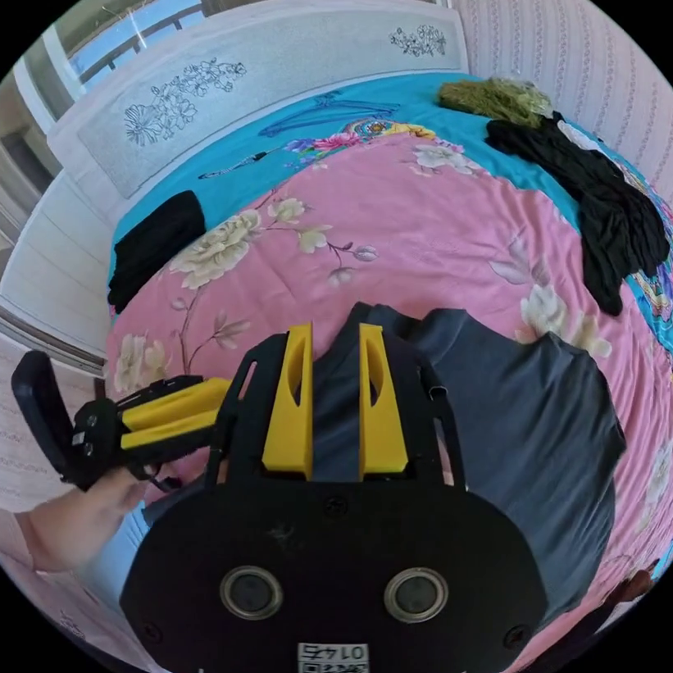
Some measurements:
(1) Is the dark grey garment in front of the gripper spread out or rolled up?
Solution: It is spread out on the bed.
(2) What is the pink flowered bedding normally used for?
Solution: It is used to cover a bed and keep a sleeper warm.
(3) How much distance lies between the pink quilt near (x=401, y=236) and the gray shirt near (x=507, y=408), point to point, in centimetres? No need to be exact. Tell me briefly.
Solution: About 22 centimeters.
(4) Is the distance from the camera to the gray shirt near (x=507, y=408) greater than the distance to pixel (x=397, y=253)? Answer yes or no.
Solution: No
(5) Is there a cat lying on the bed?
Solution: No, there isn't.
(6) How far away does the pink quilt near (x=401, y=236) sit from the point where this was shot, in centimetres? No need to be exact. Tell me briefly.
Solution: Looks like 25 centimeters.
